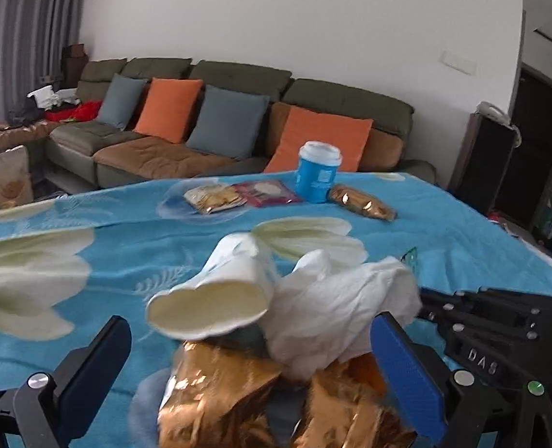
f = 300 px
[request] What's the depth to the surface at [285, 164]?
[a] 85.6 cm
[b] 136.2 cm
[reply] b
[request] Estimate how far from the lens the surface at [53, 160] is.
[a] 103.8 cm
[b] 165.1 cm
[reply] b
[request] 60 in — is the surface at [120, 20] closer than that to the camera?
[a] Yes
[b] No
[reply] b
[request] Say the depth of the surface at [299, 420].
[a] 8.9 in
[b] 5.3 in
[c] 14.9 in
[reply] b
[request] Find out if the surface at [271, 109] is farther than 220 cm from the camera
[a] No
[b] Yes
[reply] a
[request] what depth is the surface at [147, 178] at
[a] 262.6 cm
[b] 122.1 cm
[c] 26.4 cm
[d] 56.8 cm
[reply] b
